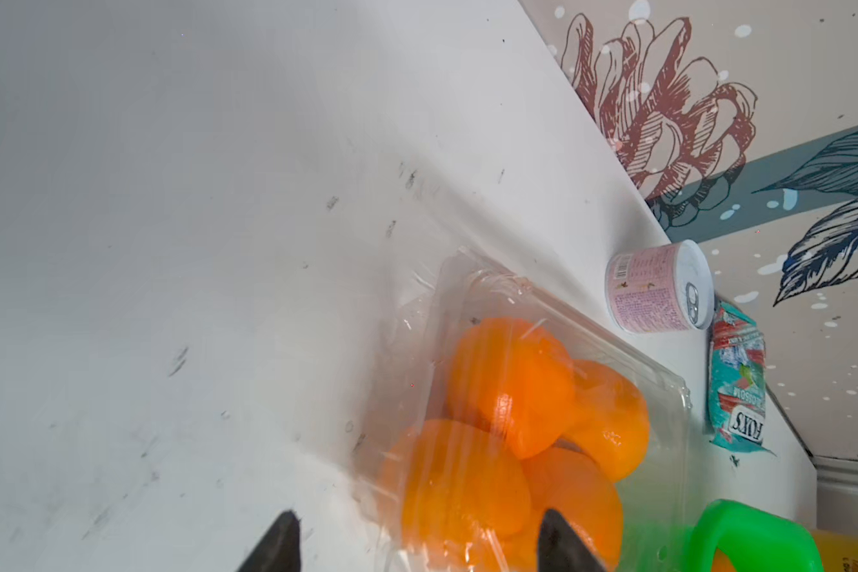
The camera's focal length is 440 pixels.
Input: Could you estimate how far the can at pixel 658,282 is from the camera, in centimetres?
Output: 36.9 centimetres
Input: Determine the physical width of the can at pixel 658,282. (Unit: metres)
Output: 0.095 metres
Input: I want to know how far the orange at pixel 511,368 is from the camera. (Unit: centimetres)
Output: 22.5 centimetres
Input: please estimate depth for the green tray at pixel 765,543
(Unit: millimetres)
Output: 340 millimetres
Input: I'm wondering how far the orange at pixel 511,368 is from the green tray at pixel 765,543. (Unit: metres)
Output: 0.293 metres
